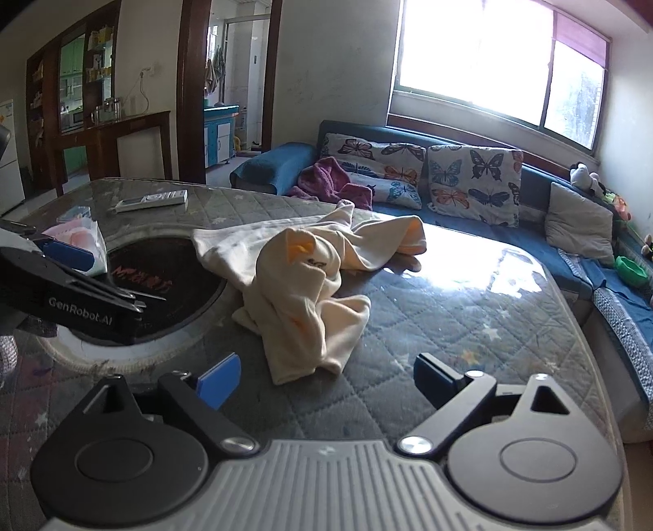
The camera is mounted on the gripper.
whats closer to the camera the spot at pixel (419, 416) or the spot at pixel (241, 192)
From the camera's viewpoint, the closer of the spot at pixel (419, 416) and the spot at pixel (241, 192) is the spot at pixel (419, 416).
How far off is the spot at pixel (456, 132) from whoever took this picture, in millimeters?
From the lens, the spot at pixel (456, 132) is about 1800 millimeters away.
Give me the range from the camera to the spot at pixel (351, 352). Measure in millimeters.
From the lens, the spot at pixel (351, 352) is about 281 millimeters away.
